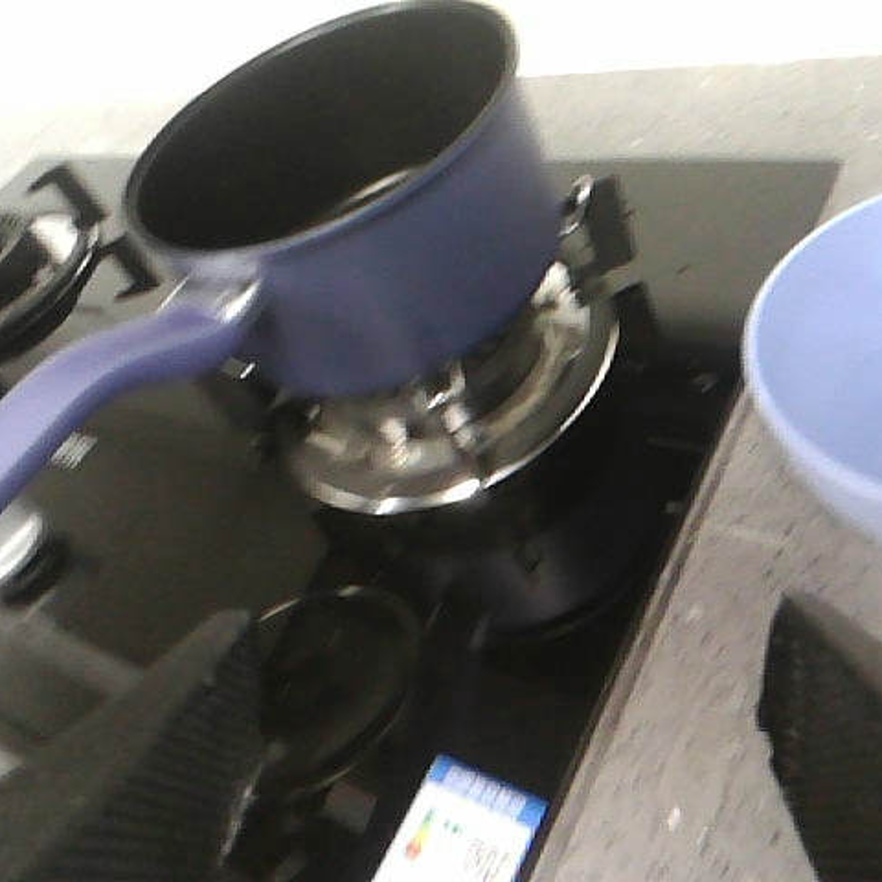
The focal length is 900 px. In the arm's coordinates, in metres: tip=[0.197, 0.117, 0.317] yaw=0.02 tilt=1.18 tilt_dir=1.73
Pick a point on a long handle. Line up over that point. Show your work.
Long handle: at (52, 423)
Going straight down, the gripper lands: below the image
Gap right in the image ≈ -0.154 m
Gap up in the image ≈ 0.132 m
Image right, in the arm's axes = (cos(yaw), sin(yaw)) = (cos(0.02), sin(0.02)) = (1.000, 0.020)
Image up, in the arm's axes = (-sin(yaw), cos(yaw)) = (-0.020, 1.000)
Move = gap right × image right + gap up × image up = -0.154 × (1.000, 0.020) + 0.132 × (-0.020, 1.000) = (-0.157, 0.129) m
Target = tip + move = (0.197, 0.117) + (-0.157, 0.129) = (0.040, 0.246) m
Length of the move = √((-0.157)² + 0.129²) = 0.203 m
Lined up already (within 0.02 m)? 0.203 ≥ 0.02, so no
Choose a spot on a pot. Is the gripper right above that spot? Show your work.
Pot: at (384, 204)
Going straight down, the gripper lands: below the image
Gap right in the image ≈ -0.053 m
Gap up in the image ≈ 0.197 m
Image right, in the arm's axes = (cos(yaw), sin(yaw)) = (cos(0.02), sin(0.02)) = (1.000, 0.020)
Image up, in the arm's axes = (-sin(yaw), cos(yaw)) = (-0.020, 1.000)
Move = gap right × image right + gap up × image up = -0.053 × (1.000, 0.020) + 0.197 × (-0.020, 1.000) = (-0.057, 0.196) m
Target = tip + move = (0.197, 0.117) + (-0.057, 0.196) = (0.140, 0.313) m
Length of the move = √((-0.057)² + 0.196²) = 0.204 m
Lined up (within 0.02 m)? 0.204 ≥ 0.02, so no
